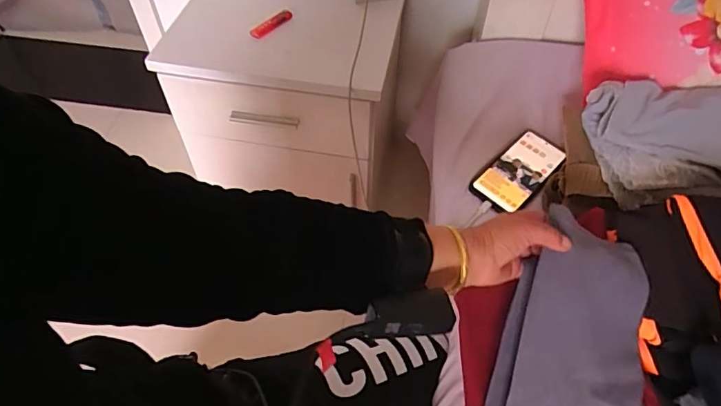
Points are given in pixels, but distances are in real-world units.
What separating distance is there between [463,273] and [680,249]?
249 millimetres

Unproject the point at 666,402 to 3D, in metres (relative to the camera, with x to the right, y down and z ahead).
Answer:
(0.324, 0.211, 0.536)

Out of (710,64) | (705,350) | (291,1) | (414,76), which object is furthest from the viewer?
(414,76)

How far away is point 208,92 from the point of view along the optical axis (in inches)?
32.38

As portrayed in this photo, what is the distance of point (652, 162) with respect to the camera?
0.634 m

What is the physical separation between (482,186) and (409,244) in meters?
0.327

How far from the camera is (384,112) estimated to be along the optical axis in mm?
1377

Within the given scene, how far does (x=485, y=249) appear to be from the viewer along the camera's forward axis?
1.549 ft

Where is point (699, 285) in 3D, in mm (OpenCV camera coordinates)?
(343, 83, 505)

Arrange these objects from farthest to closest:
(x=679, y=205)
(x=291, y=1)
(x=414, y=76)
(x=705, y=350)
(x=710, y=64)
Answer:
(x=414, y=76), (x=291, y=1), (x=710, y=64), (x=679, y=205), (x=705, y=350)

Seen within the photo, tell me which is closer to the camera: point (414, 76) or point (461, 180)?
point (461, 180)

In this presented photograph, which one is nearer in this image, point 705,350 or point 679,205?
point 705,350

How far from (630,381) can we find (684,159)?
29.6 cm

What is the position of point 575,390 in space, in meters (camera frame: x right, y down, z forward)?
(0.213, 0.185, 0.500)

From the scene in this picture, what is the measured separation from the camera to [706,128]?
614 millimetres

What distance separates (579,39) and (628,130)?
0.264m

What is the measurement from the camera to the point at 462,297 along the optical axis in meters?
0.581

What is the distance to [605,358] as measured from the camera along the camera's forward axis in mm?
519

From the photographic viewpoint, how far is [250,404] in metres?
0.476

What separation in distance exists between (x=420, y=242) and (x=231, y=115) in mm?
535

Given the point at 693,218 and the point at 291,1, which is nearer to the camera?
the point at 693,218

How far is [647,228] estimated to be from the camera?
543 mm

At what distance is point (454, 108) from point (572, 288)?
39.3 centimetres
